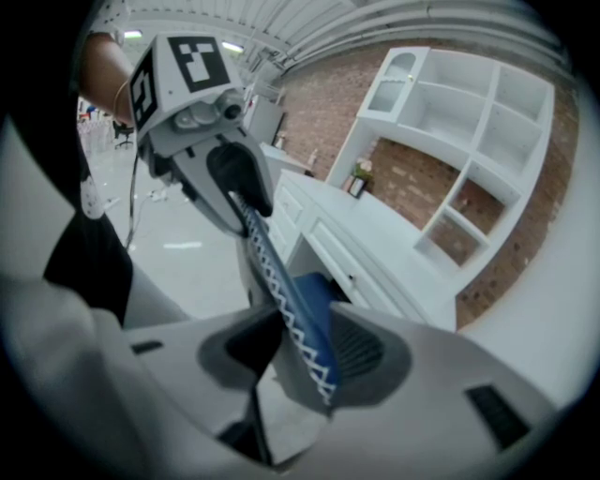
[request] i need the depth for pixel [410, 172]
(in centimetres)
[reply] 77.3 cm
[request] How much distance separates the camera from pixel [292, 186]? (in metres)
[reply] 0.698 m
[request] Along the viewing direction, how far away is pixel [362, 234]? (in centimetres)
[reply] 44.2 cm
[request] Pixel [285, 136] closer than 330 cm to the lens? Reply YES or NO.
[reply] YES
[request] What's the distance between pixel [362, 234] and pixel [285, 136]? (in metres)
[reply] 2.353 m
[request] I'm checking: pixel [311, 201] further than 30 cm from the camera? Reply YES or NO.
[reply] YES
